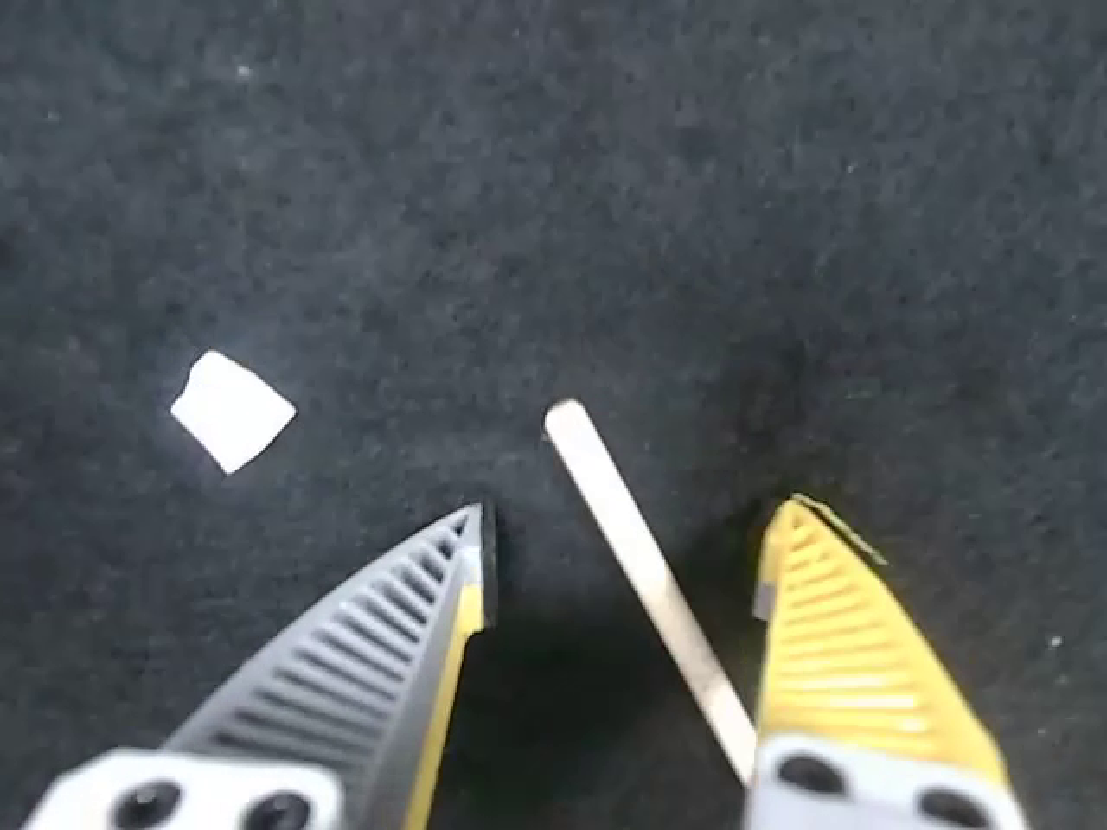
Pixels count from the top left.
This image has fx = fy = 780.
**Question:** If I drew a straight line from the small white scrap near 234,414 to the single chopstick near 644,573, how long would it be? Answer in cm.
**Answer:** 6.5 centimetres

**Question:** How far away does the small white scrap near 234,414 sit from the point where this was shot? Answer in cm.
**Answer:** 11.1 centimetres

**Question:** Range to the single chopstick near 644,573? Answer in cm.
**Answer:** 12.1 centimetres

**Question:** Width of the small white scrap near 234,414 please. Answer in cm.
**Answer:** 1.5 centimetres

